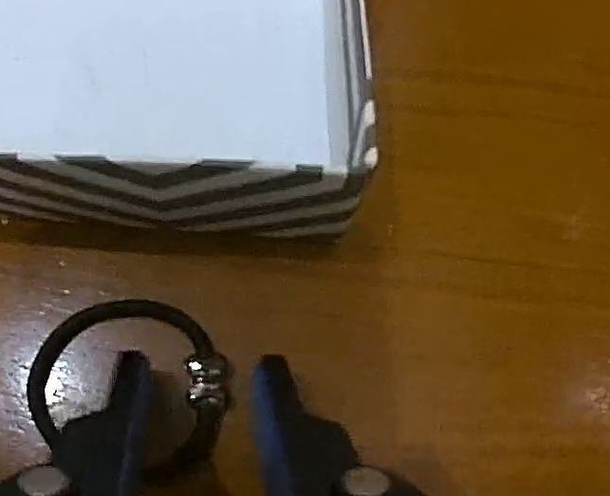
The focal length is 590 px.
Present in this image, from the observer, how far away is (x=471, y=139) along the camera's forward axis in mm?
162

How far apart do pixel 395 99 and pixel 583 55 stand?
0.265 ft

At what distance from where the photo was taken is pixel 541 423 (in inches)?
5.22

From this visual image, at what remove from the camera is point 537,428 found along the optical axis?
0.13 metres

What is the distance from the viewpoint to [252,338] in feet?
0.44

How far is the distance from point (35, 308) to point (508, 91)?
15.1 cm

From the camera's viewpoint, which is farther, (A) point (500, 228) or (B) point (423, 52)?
(B) point (423, 52)

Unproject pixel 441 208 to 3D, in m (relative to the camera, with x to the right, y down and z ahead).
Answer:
(0.037, -0.010, 0.152)

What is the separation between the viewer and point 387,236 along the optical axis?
0.483ft

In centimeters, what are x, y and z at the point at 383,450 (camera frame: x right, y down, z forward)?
(1.9, 4.6, 12.7)

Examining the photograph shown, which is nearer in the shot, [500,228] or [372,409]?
[372,409]

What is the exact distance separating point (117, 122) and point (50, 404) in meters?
0.08

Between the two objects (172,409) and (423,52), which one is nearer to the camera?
(172,409)

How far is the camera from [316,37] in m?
0.17

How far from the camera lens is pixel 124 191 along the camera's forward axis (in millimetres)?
117

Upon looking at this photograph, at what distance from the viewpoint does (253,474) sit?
122 millimetres

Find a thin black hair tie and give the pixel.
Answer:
(116, 308)

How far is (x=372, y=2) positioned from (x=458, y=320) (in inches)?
4.20
